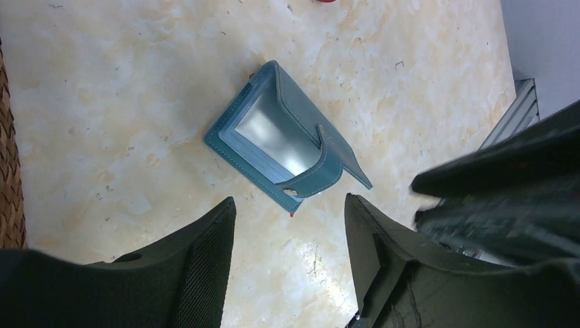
1. What is the distance between the camera and the card holder near (287, 146)? Answer in mm.
209
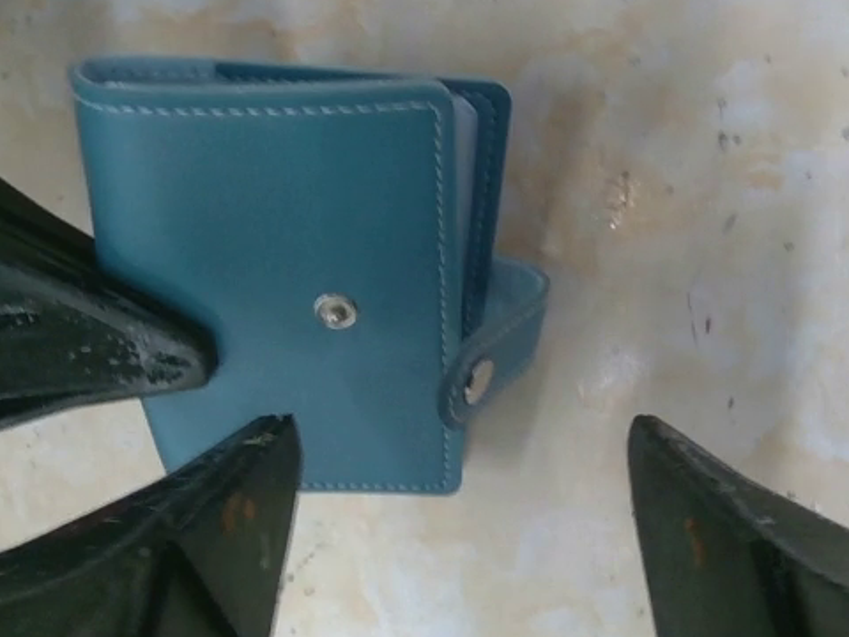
2. What is the distance between the camera and the card holder near (278, 250)? Answer in mm.
147
